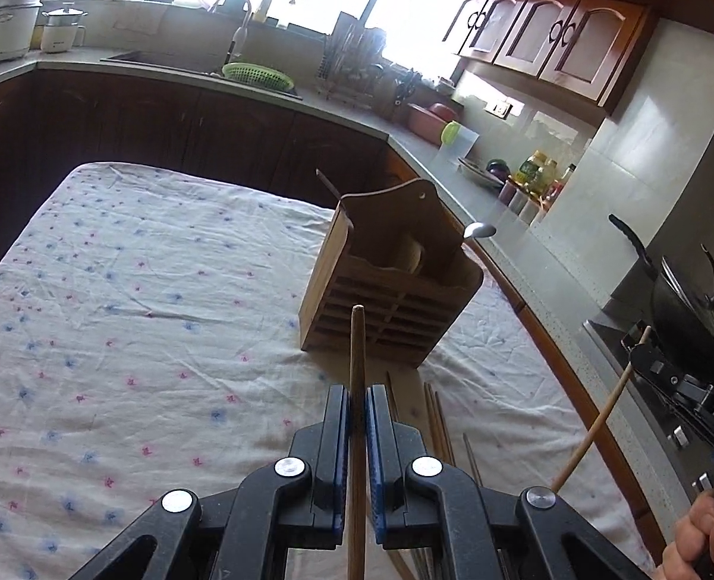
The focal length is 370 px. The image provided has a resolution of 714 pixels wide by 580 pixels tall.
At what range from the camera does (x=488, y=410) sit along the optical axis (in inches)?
16.75

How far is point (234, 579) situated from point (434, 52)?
2.362 m

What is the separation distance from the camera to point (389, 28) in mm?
1690

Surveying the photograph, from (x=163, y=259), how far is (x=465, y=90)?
2.161 metres

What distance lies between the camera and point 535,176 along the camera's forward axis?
1.312m

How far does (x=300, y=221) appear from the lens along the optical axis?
1.931 ft

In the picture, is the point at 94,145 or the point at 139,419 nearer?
the point at 139,419

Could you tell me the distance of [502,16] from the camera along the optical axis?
4.043 feet

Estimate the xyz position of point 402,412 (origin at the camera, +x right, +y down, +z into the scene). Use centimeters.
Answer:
(4.9, 12.9, 37.2)

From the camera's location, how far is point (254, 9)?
1337 mm

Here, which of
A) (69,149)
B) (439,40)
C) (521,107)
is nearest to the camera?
(69,149)

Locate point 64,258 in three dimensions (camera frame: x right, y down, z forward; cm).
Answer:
(-32.9, -3.9, 31.6)

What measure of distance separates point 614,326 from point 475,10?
1.653 meters

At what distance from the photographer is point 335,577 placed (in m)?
0.209

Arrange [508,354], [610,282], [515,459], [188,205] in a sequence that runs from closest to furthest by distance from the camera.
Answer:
[515,459] < [188,205] < [508,354] < [610,282]

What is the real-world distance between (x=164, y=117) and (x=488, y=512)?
4.669 ft

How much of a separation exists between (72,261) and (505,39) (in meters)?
1.668

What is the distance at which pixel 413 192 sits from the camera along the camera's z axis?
366mm

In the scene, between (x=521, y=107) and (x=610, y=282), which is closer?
(x=610, y=282)

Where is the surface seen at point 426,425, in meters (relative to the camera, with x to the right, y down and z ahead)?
(0.075, 0.145, 0.371)

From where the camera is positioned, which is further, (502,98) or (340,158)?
(502,98)

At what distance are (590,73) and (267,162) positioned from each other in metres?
1.203

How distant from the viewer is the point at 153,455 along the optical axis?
0.741 ft
